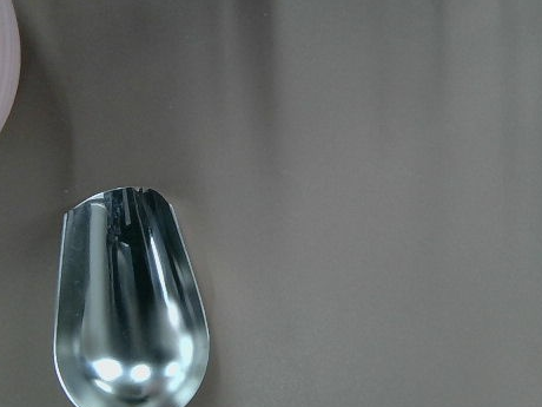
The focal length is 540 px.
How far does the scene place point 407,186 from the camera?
359 mm

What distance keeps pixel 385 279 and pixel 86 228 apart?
198 mm

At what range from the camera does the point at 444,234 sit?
36.2cm

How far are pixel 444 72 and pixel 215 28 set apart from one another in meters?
0.149

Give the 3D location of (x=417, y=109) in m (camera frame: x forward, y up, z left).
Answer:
(0.354, 0.061, -0.095)

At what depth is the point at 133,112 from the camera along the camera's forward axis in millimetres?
358

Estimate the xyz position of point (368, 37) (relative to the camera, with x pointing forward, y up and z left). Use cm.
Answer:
(35.1, 10.5, -6.2)

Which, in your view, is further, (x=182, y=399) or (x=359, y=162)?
(x=359, y=162)

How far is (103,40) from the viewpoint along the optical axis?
0.354 m

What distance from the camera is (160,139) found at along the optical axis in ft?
1.178

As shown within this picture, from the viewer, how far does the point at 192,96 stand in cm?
35.6

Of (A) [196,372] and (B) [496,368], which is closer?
(A) [196,372]

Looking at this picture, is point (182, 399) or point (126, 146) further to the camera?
point (126, 146)

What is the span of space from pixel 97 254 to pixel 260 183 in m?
0.114

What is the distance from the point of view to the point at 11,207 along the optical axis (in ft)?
1.198

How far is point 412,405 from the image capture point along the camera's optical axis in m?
0.373

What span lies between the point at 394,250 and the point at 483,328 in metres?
0.083

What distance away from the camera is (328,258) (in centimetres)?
36.5

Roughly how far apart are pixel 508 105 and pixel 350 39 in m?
0.110

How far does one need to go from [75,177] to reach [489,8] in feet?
0.939

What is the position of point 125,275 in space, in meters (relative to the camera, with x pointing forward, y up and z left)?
(0.341, -0.045, 0.091)
